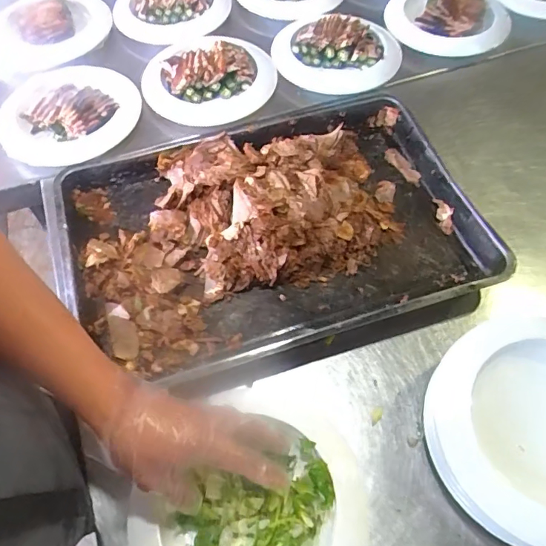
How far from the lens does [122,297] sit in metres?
0.656

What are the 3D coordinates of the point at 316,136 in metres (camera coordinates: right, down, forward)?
(0.074, -0.234, 0.815)

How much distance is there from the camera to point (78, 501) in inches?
17.30

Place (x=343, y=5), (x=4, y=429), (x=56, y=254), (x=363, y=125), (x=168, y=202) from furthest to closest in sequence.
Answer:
(x=343, y=5), (x=363, y=125), (x=168, y=202), (x=56, y=254), (x=4, y=429)

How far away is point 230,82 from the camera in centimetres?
92.4

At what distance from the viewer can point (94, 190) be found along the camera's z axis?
0.764m

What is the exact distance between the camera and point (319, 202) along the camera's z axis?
2.261 feet

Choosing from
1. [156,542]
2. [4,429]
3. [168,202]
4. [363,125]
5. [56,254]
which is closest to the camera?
[4,429]

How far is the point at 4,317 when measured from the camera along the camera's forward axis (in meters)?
0.374

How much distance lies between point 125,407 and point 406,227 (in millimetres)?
514

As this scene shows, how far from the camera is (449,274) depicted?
0.703 metres

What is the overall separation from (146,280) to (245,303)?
14.2 cm

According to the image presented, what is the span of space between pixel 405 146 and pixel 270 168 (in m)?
0.263

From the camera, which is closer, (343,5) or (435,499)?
(435,499)

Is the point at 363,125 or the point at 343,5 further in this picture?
the point at 343,5

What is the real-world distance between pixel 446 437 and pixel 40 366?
1.490 feet

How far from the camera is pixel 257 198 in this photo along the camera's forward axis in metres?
0.671

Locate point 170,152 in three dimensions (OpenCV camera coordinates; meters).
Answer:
(-0.168, -0.198, 0.773)

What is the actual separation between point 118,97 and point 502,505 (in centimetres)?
83.9

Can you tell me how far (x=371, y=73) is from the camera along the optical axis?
3.267ft

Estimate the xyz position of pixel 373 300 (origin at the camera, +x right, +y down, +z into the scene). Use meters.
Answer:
(0.139, 0.038, 0.662)

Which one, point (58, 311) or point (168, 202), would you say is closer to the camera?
point (58, 311)

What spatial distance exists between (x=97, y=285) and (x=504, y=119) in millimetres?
812
